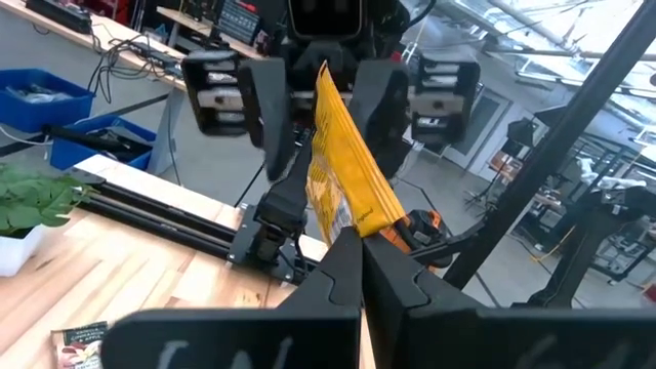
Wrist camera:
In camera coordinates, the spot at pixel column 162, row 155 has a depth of 2.11 metres.
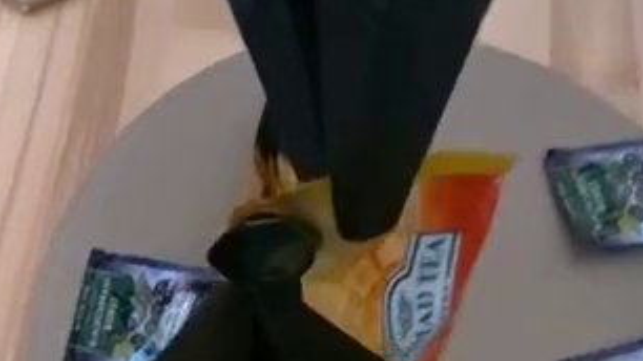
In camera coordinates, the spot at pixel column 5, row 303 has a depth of 0.33 metres.
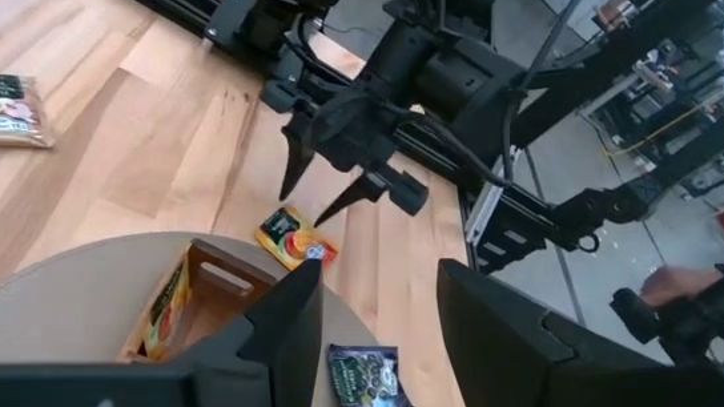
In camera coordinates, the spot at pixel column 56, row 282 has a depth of 0.28 metres.
